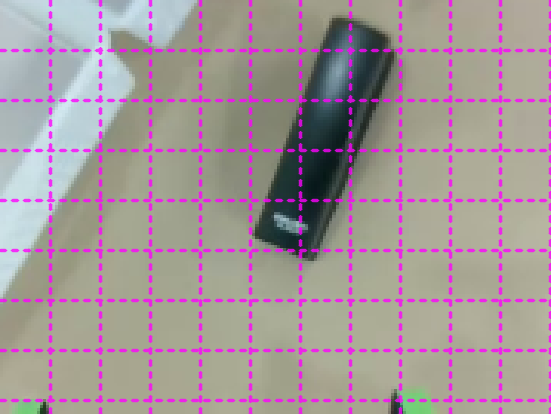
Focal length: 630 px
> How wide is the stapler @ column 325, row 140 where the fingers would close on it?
3.2 centimeters
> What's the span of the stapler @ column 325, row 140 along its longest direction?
11.0 centimeters
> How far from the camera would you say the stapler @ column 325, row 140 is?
27.2 centimeters
